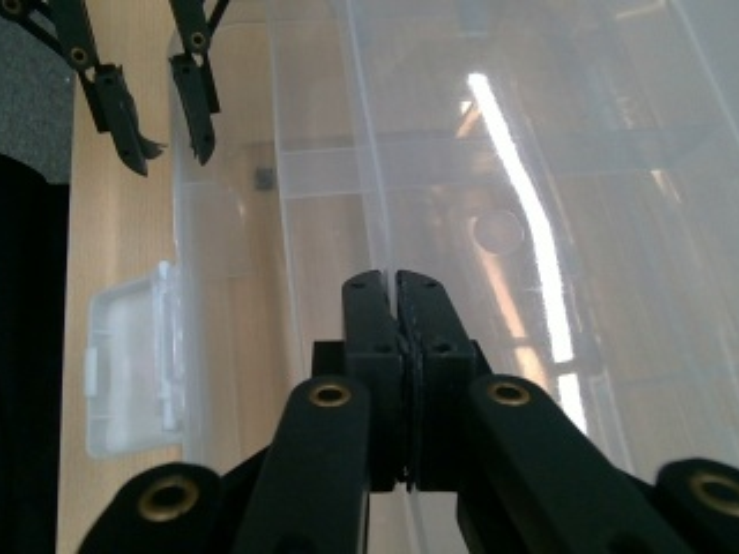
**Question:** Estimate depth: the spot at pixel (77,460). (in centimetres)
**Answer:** Approximately 24.2 centimetres

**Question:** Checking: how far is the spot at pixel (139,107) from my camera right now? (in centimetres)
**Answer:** Approximately 32.0 centimetres

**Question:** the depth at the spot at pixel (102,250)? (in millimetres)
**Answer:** Approximately 282 millimetres

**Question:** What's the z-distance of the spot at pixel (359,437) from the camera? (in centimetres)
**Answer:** Approximately 6.3 centimetres

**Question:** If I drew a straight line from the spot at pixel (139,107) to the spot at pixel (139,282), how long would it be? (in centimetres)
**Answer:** Approximately 17.3 centimetres

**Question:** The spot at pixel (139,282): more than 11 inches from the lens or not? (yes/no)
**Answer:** No

